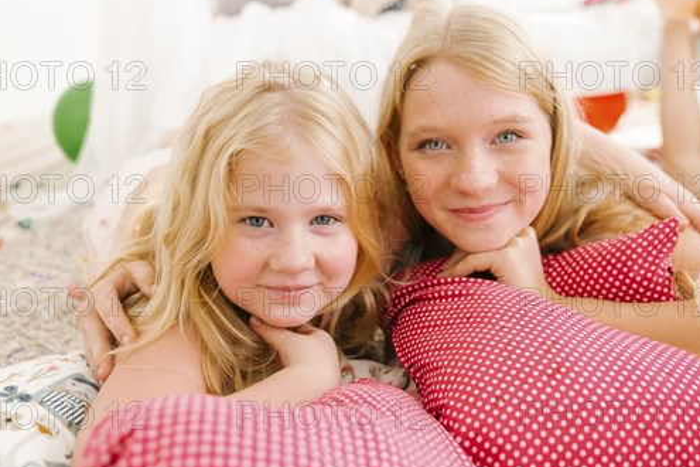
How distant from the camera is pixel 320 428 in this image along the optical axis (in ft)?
1.90

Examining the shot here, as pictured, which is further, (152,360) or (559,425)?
(152,360)

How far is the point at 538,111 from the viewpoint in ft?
3.20

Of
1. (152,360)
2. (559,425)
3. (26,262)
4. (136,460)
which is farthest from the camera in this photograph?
(26,262)

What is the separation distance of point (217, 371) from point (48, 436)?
0.19 m

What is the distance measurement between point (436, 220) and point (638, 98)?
6.88 feet

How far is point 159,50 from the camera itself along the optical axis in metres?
1.66

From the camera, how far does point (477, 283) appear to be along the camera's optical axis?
2.87ft

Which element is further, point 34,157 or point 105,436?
point 34,157

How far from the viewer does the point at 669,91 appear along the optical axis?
156 centimetres

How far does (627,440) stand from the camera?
0.67 meters

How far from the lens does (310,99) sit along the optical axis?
2.92 feet

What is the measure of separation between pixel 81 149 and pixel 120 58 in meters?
0.48

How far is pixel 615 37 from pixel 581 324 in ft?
3.49

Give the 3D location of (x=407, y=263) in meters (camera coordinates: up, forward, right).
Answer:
(-0.05, 1.13, 0.09)

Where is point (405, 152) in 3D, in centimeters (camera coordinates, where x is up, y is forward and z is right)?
(11, 100, 7)

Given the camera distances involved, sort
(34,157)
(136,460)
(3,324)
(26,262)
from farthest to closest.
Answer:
(34,157) > (26,262) > (3,324) > (136,460)

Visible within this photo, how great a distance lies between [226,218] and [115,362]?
20cm

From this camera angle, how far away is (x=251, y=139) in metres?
0.84

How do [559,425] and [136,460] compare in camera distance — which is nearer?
[136,460]

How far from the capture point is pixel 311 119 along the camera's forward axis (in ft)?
2.85

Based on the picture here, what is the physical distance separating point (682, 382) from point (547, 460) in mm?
151

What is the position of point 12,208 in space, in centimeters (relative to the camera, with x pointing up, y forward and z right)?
(6, 193, -85)
